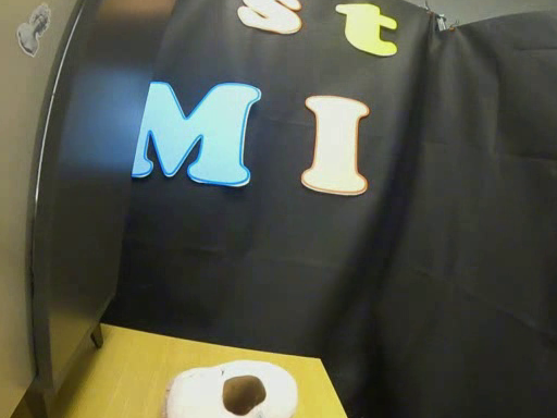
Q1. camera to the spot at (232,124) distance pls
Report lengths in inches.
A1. Looks like 32.3in.

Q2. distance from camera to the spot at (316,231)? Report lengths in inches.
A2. Its depth is about 33.0in.

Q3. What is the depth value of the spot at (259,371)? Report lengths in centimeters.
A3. Maybe 42.7cm.

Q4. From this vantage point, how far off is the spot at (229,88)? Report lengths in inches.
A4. About 32.7in.

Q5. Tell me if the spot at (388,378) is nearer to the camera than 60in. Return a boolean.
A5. True

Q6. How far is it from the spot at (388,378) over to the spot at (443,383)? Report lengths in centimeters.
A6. Around 16.1cm, point to point.

